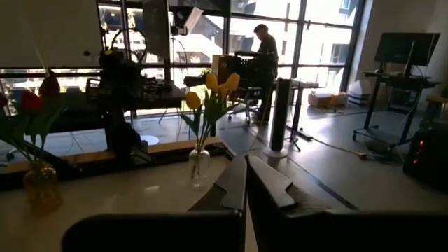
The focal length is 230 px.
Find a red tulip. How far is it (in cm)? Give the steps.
Location: (31, 101)
Edge pixels: (31, 92), (31, 110)
Size in the image = 110 - 92 = 18 px
Physical size: about 3.7 cm
Distance = focal length * physical size / size in the image = 230 * 3.7 / 18 = 47.3 cm
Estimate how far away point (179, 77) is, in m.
3.660
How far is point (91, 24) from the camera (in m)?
2.741
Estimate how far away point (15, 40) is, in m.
2.457
